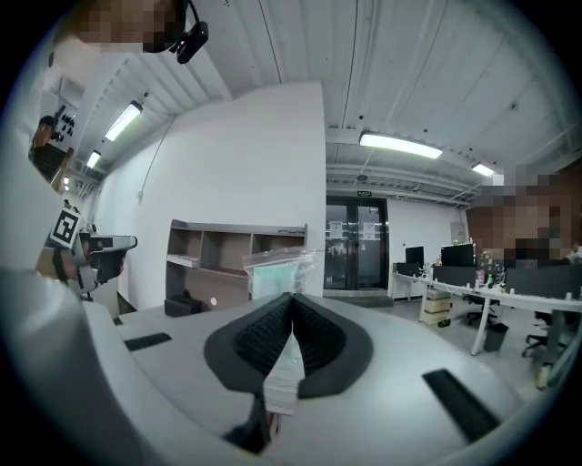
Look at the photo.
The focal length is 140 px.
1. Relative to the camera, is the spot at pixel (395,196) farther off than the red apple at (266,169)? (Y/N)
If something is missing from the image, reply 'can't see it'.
can't see it
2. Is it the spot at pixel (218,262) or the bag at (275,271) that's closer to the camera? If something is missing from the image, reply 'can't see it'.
The bag at (275,271).
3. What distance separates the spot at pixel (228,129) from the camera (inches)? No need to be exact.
~39 inches.
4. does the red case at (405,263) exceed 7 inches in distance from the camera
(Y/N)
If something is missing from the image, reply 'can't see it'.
can't see it
